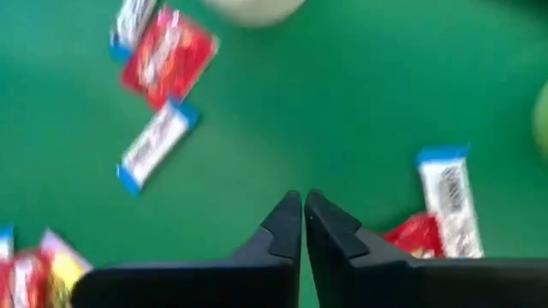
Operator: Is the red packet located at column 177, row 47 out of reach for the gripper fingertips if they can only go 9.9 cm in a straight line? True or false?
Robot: true
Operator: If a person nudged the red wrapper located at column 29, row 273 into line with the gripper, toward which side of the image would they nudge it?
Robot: right
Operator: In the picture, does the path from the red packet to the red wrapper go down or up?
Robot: down
